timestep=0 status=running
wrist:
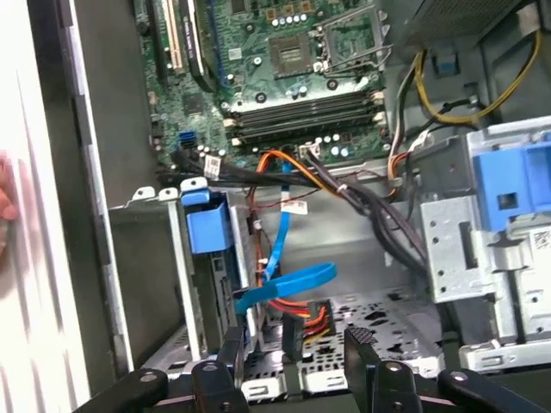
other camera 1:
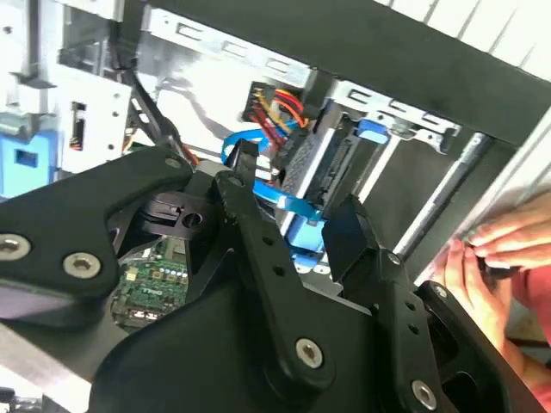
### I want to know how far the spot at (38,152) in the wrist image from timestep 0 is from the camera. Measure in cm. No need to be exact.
40 cm

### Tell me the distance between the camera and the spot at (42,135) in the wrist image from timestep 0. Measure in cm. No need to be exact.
40 cm

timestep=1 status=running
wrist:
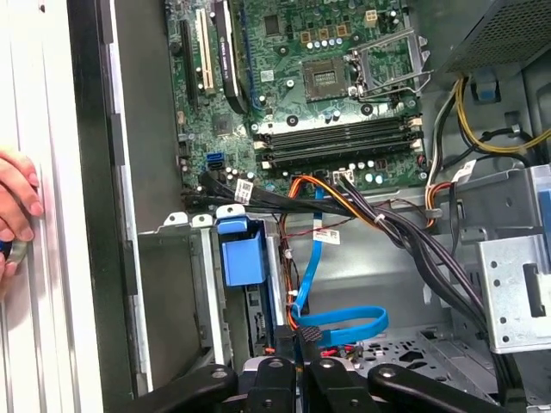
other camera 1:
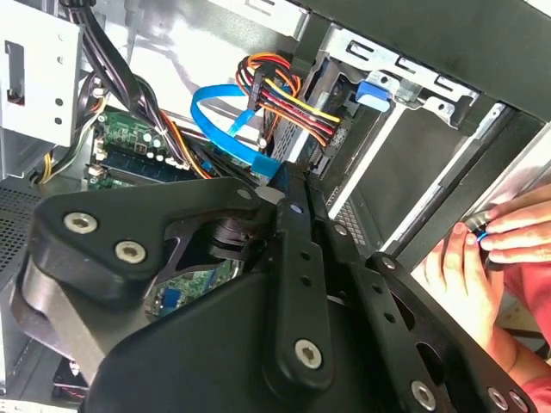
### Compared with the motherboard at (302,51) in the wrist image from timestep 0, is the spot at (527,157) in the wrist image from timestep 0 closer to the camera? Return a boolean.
True

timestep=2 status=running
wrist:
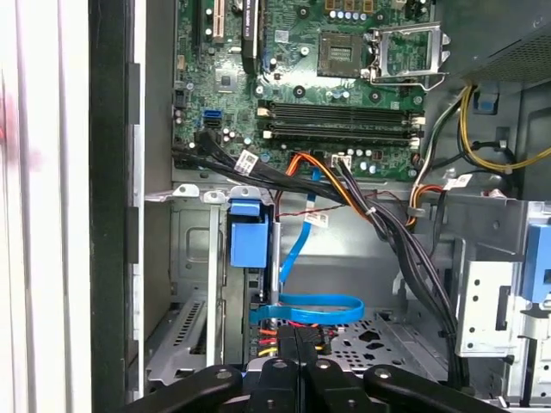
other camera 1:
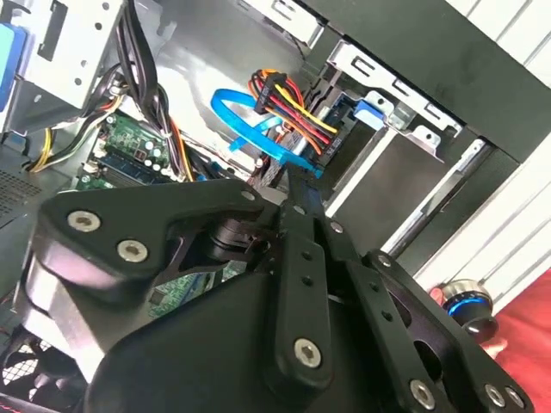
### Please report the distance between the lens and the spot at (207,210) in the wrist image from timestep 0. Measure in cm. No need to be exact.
23 cm

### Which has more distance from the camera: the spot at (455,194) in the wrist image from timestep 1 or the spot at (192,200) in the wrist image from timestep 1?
The spot at (192,200) in the wrist image from timestep 1

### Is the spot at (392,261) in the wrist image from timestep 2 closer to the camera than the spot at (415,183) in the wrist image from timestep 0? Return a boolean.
False

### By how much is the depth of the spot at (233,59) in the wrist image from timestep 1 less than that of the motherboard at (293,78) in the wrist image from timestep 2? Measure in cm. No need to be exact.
5 cm

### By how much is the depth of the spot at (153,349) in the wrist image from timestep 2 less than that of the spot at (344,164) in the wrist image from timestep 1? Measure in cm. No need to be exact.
8 cm

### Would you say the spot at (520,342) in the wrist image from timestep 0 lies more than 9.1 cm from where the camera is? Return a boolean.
True

